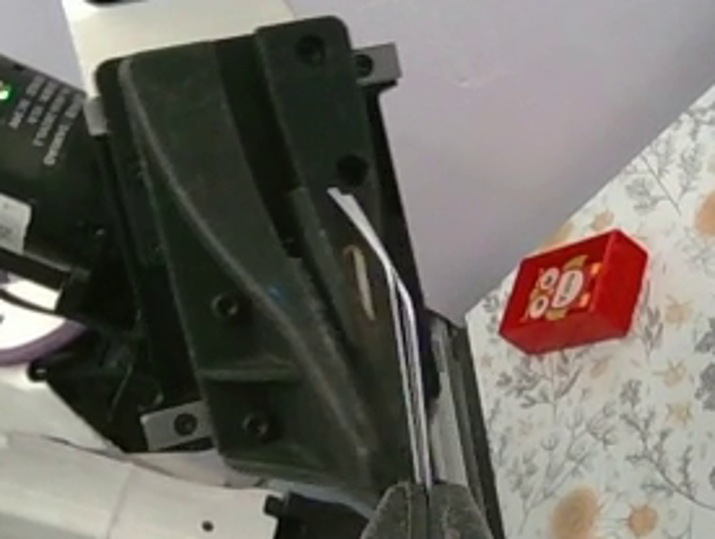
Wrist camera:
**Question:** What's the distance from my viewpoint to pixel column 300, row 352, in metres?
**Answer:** Maybe 0.206 m.

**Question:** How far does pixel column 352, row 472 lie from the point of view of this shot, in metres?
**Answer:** It's 0.192 m away.

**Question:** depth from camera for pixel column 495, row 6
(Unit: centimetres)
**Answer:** The depth is 73.0 cm.

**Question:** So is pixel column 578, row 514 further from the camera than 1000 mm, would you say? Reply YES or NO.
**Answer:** NO.

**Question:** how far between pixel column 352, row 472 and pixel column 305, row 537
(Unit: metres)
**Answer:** Looks like 0.401 m.

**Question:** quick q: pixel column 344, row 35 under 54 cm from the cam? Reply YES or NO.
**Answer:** YES.

